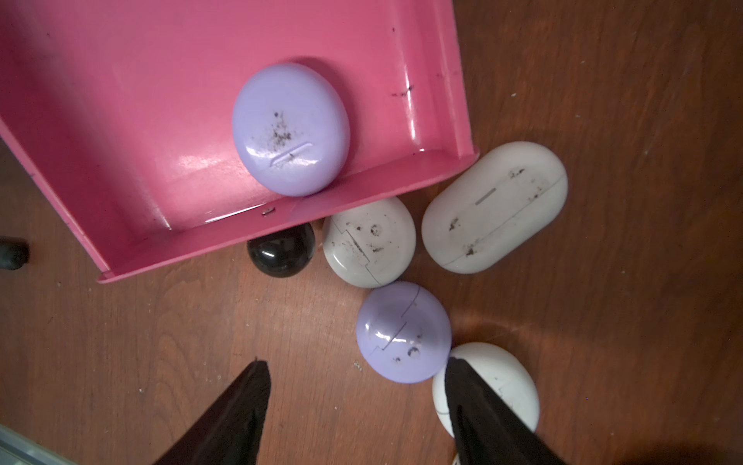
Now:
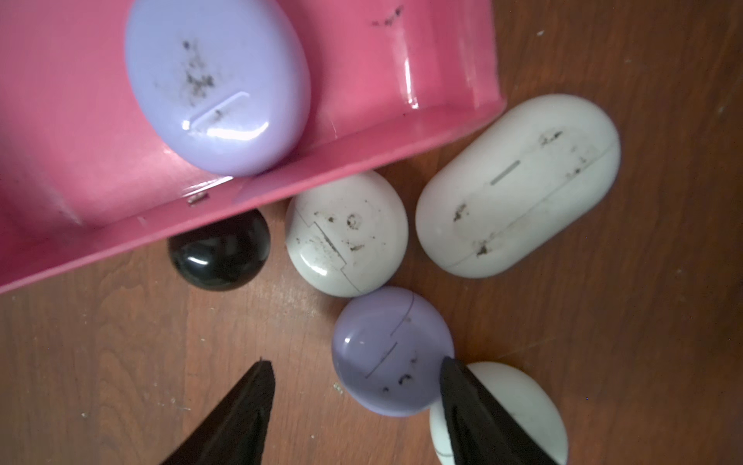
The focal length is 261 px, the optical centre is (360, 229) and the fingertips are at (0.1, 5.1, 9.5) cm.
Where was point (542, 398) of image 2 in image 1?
[523, 373]
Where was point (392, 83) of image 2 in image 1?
[406, 133]
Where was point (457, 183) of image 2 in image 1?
[451, 203]
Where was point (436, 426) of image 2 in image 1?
[438, 394]
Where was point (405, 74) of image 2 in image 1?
[414, 127]
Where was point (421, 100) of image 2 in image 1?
[425, 145]
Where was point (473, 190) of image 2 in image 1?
[463, 208]
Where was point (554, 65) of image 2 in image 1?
[524, 117]
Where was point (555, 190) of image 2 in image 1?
[521, 209]
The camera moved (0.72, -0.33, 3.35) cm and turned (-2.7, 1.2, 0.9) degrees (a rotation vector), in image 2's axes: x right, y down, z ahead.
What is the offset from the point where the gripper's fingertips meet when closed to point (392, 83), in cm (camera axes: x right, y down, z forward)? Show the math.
Same point in image 1: (406, 133)
Lens distortion: small
Without the rotation = (406, 133) rotated by (2.7, -1.2, -0.9) degrees = (400, 118)
Shift in y = 118 - 83 = 35 px
Pixels from centre = 118 - 229 = -111 px
Depth = (focal length × move down - pixels from centre × move ahead) / shift = (261 × (-0.33) - (-111) × 3.35) / 35 = (-86.13 - (-371.85)) / 35 = 285.72 / 35 = 8.2 cm
Right of the camera ≈ 1.0 cm
Down from the camera ≈ -4.3 cm
Offset = (right, down, depth) - fingertips = (1.0, -4.3, 8.2) - (0.1, 5.1, 9.5) = (0.9, -9.4, -1.3) cm
Between the fingers? no
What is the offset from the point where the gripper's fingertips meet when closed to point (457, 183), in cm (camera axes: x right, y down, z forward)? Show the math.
Same point in image 1: (451, 203)
Lens distortion: small
Without the rotation = (451, 203) rotated by (2.7, -1.2, -0.9) degrees = (445, 189)
Shift in x = 445 - 457 = -12 px
Pixels from centre = 445 - 360 = 85 px
Depth = (focal length × move right - pixels from centre × move ahead) / shift = (261 × 0.72 - 85 × 3.35) / (-12) = (187.92 - 284.75) / (-12) = -96.83 / (-12) = 8.1 cm
Right of the camera = (x - centre x) × depth / focal length = (457 - 360) × 8.1 / 261 = 3.0 cm
Down from the camera = (y - centre y) × depth / focal length = (183 - 229) × 8.1 / 261 = -1.4 cm
Offset = (right, down, depth) - fingertips = (3.0, -1.4, 8.1) - (0.1, 5.1, 9.5) = (2.9, -6.5, -1.4) cm
Between the fingers? no
